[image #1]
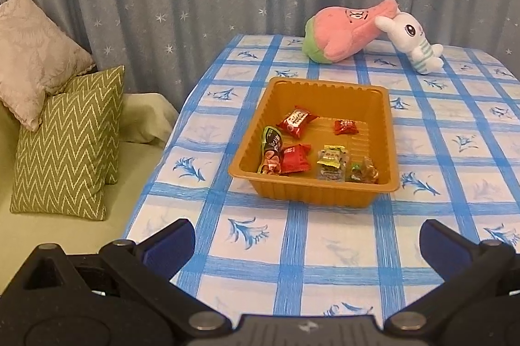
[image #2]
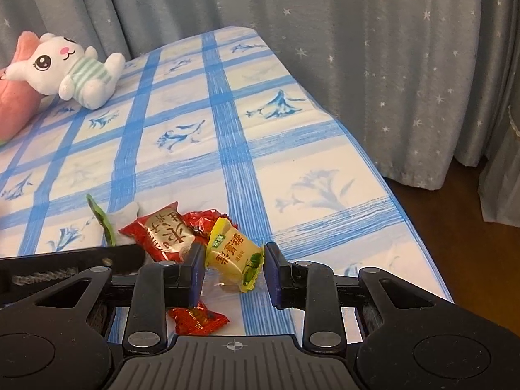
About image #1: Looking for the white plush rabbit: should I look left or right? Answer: right
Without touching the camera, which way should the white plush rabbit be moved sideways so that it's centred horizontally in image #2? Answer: right
